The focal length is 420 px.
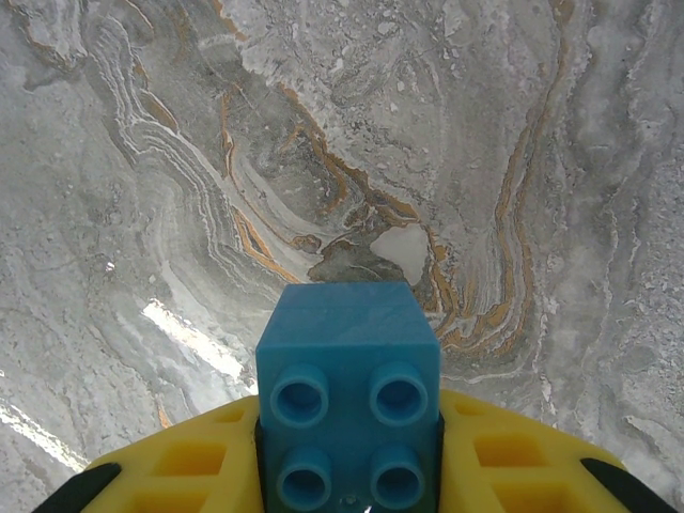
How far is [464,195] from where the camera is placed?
0.465ft

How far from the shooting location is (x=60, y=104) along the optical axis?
0.136m

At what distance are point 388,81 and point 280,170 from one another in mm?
45

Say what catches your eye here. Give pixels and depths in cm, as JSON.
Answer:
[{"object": "blue brick", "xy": [347, 374], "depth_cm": 7.2}]

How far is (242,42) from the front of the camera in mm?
132

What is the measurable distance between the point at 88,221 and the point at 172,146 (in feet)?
0.132

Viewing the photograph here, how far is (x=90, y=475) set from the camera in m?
0.061

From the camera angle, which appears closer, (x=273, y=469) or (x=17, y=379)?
(x=273, y=469)

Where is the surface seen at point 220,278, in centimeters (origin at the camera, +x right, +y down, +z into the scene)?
(-4.3, 0.8, 14.8)

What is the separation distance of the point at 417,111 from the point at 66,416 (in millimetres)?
171

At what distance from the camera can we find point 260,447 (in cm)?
7.7

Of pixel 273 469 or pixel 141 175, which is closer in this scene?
pixel 273 469

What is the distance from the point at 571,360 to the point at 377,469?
0.115m

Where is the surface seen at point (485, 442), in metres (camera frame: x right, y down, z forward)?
(0.024, 0.031, 0.069)

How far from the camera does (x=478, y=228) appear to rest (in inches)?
5.67

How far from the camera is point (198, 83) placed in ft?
0.441

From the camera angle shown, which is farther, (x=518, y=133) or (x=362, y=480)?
(x=518, y=133)

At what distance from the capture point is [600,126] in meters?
0.137
